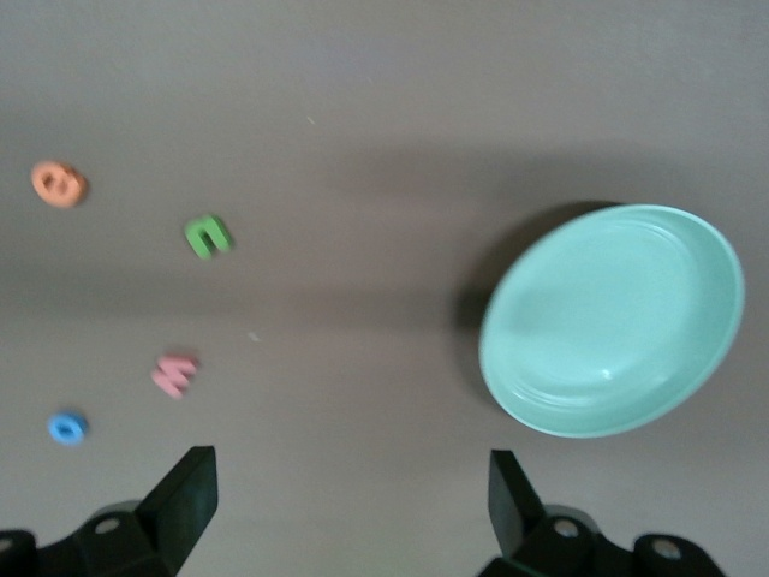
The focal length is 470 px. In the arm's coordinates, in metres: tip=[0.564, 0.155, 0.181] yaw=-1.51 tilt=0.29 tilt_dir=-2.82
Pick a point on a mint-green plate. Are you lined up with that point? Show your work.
Mint-green plate: at (615, 315)
Where the gripper would land: (349, 272)
Error right in the picture ≈ 0.207 m
Error up in the picture ≈ -0.042 m
Picture right, in the arm's axes = (cos(yaw), sin(yaw)) = (cos(-1.51), sin(-1.51)) = (0.061, -0.998)
Picture up, in the arm's axes = (-sin(yaw), cos(yaw)) = (0.998, 0.061)
Move = error right × picture right + error up × picture up = 0.207 × (0.061, -0.998) + (-0.042) × (0.998, 0.061) = (-0.029, -0.209) m
Goal = tip + move = (0.564, 0.155) + (-0.029, -0.209) = (0.535, -0.054) m
Distance to move = √((-0.029)² + (-0.209)²) = 0.211 m
Lined up (within 0.02 m)? 0.211 ≥ 0.02, so no
